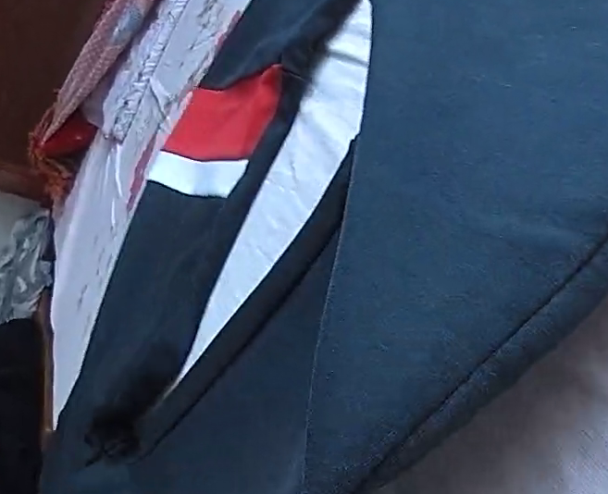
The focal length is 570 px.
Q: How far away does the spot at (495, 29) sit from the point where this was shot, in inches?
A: 7.9
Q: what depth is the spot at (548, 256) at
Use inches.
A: 5.4
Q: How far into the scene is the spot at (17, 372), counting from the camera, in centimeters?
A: 118.5
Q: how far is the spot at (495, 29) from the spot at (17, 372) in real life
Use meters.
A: 1.277
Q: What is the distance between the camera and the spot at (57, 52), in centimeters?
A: 175.7
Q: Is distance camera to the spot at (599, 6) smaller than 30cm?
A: Yep
